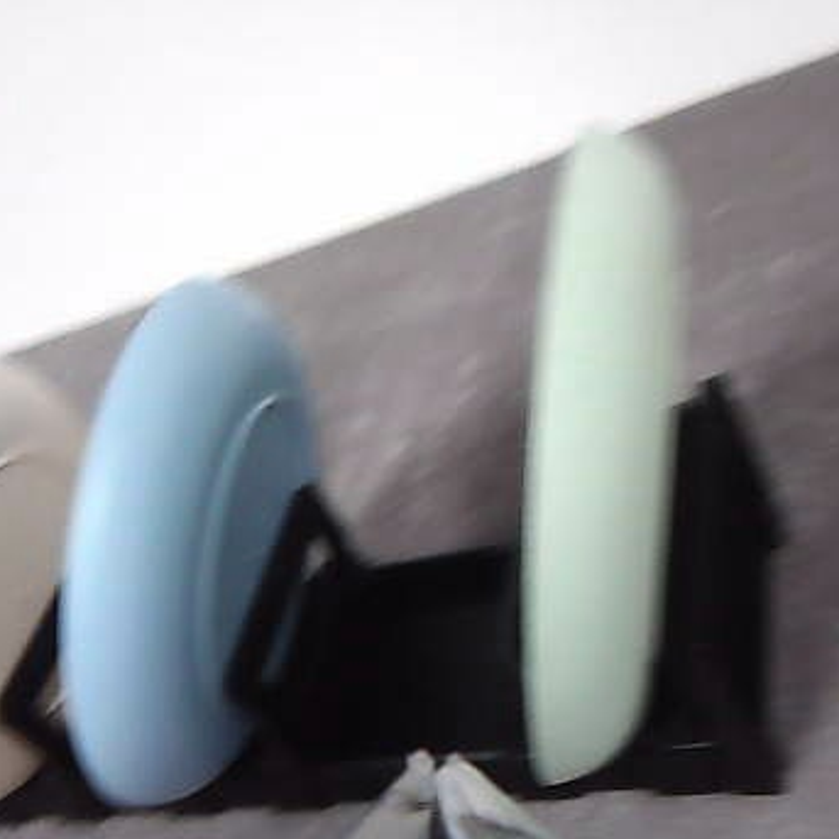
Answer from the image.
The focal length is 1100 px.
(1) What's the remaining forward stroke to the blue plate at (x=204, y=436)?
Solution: 21.9 centimetres
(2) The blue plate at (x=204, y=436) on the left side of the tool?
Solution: yes
